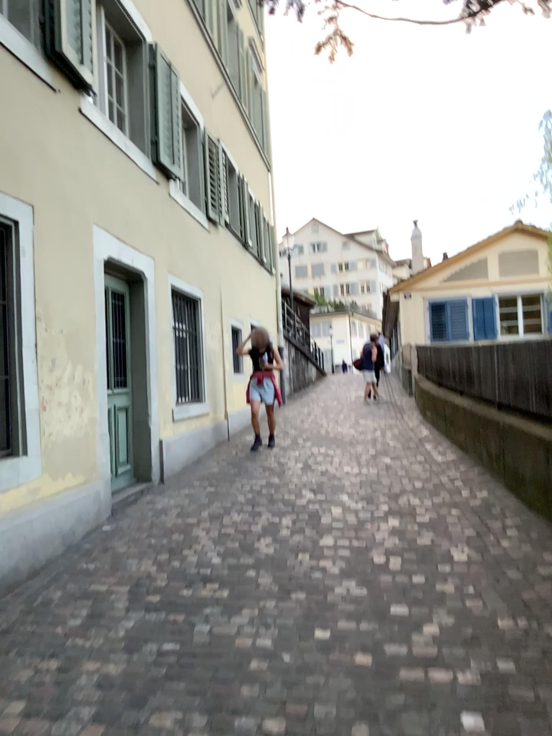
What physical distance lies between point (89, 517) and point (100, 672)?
208cm

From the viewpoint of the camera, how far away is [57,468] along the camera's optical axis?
4086 mm

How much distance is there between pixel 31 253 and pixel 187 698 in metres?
2.73

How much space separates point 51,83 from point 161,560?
128 inches

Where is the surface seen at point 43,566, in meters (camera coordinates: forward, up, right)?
(3.79, -1.28, -1.44)

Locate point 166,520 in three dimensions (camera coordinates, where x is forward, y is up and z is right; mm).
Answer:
(4867, -1277, -860)

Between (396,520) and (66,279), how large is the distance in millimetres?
3096

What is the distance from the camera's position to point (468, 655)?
2.58m

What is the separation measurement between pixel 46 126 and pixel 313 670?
363 centimetres

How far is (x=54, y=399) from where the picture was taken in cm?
411

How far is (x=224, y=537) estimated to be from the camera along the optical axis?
4387mm

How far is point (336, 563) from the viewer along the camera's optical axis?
3.84 meters

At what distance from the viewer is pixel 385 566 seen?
385 centimetres

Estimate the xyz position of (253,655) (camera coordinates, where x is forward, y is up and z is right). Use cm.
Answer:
(270, -130, -10)

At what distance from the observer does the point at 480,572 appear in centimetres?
356

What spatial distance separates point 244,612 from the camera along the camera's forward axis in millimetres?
3100

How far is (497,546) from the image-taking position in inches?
158
